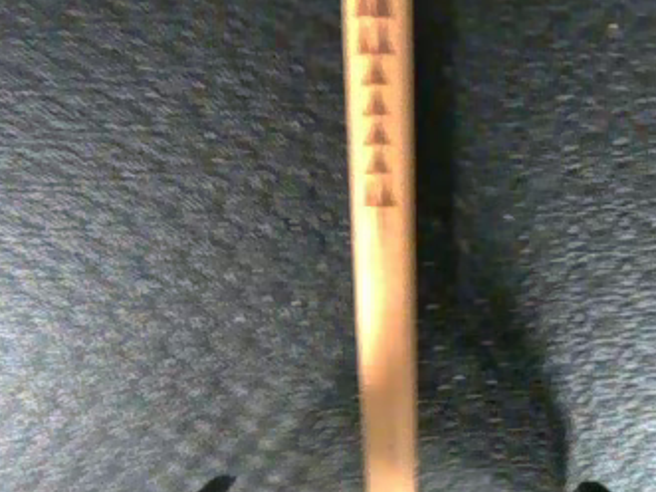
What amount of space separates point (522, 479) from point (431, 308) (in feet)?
0.108

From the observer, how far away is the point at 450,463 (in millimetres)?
100

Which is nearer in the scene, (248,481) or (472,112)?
(472,112)

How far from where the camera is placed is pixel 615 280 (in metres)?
0.089

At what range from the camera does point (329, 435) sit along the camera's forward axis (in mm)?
102

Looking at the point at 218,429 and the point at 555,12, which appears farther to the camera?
the point at 218,429

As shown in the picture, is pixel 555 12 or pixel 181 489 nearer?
pixel 555 12

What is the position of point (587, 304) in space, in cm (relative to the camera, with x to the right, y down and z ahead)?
(3.8, 0.9, 9.0)

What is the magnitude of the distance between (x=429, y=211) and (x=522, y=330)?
0.90 inches

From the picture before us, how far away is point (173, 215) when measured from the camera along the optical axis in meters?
0.096

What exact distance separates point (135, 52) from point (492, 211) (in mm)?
53

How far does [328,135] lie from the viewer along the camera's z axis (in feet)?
0.294

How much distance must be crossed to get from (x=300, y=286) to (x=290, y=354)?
1.1cm

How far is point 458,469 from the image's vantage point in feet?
0.330

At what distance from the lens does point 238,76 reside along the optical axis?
0.294ft

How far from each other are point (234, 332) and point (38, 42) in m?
0.048

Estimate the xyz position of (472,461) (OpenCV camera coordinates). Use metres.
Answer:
(0.023, 0.034, 0.100)

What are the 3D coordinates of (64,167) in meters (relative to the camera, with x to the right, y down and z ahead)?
(-0.037, -0.011, 0.097)

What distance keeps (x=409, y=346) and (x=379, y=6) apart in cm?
4.6

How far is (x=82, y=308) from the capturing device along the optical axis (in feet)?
0.338

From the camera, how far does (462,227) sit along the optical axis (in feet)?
0.296
